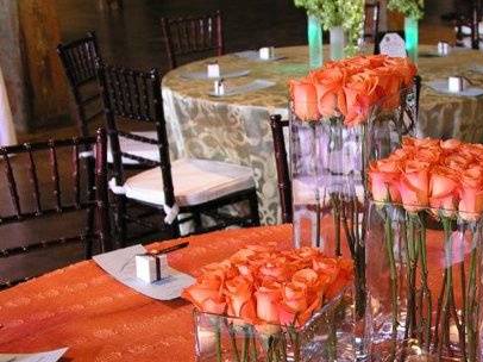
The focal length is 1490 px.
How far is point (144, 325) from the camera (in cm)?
231.4
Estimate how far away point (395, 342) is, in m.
2.024
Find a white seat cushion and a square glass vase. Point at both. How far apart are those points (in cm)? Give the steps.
White seat cushion: at (190, 182), depth ≈ 413.6 cm
Square glass vase: at (438, 312), depth ≈ 200.0 cm
Gap in the image plane ≈ 62.3 cm
Depth gap = 413.6 − 200.0 = 213.6 cm
Straight-line distance = √(gap in the image plane² + depth gap²) = √(62.3² + 213.6²) = 222.5 cm
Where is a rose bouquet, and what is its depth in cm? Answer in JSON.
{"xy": [343, 149], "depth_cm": 218.5}
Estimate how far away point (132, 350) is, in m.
2.231
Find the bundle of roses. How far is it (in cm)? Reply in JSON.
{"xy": [270, 285], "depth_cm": 189.1}
